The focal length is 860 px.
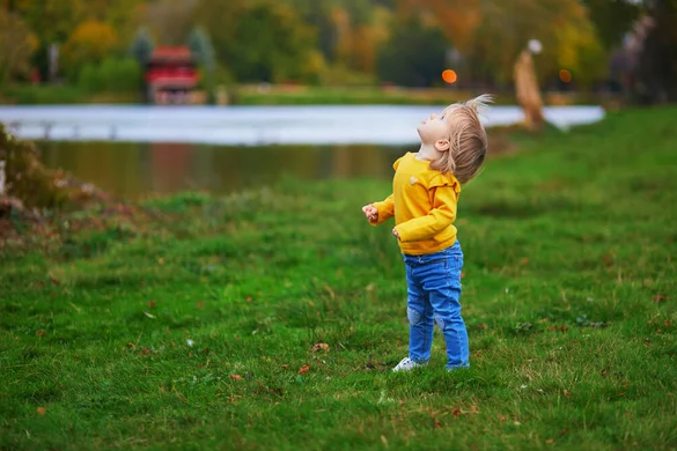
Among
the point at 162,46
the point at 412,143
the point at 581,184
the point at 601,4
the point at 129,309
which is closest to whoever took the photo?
the point at 129,309

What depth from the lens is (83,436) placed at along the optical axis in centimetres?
387

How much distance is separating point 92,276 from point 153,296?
2.38ft

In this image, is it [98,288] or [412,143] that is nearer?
[98,288]

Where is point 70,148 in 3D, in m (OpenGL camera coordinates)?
(-6.38, 1.83, -20.54)

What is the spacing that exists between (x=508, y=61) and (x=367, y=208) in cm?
4871

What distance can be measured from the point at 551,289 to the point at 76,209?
6150 millimetres

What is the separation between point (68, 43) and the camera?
39.9 meters

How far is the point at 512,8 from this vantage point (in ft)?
158

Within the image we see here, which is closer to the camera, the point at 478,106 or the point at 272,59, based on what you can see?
the point at 478,106

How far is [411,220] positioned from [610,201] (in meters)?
7.34

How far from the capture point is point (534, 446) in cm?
357

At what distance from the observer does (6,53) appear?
1212 cm

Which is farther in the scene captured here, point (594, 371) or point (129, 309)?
point (129, 309)

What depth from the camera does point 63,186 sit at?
11.2 metres

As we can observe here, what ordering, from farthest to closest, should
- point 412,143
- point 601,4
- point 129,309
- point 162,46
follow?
point 162,46 > point 601,4 > point 412,143 > point 129,309

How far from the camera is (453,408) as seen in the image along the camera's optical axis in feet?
13.3

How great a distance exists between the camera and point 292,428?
388cm

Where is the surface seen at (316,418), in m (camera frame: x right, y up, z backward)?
(-0.10, -0.89, -3.97)

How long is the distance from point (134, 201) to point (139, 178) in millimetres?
3581

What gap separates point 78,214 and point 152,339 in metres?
4.30

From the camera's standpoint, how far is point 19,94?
40.9 meters

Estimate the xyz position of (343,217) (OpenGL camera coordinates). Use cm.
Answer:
(5, 9, -1014)
